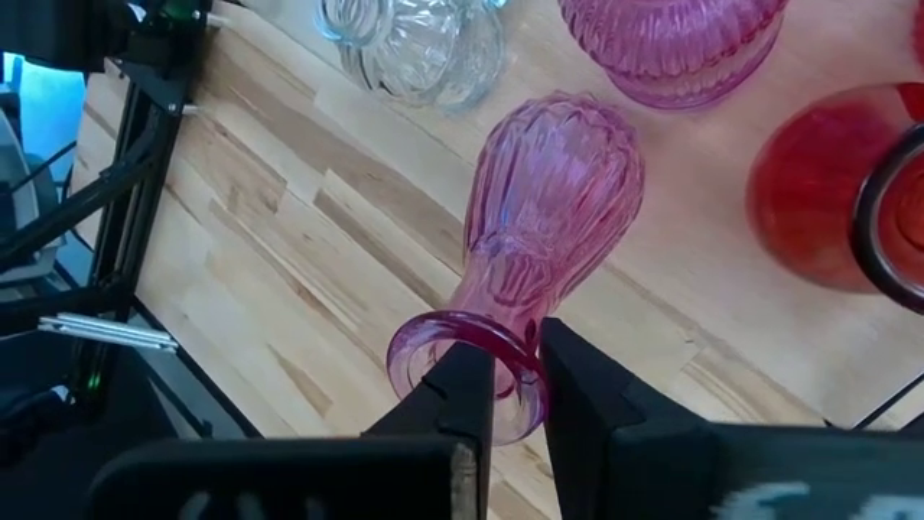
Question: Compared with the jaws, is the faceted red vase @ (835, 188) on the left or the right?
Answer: right

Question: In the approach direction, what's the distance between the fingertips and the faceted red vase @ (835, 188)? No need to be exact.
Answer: 4 centimeters

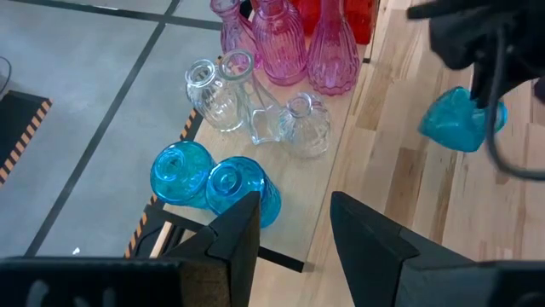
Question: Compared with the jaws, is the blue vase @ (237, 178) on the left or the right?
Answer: left

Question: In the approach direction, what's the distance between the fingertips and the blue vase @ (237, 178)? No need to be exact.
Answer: 13 centimeters

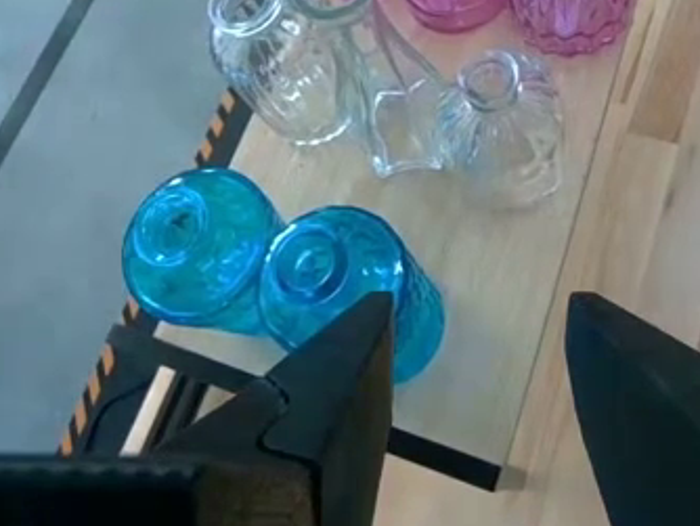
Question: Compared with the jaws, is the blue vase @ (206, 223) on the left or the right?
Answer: left

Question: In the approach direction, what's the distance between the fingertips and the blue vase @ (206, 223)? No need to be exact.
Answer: 16 centimeters

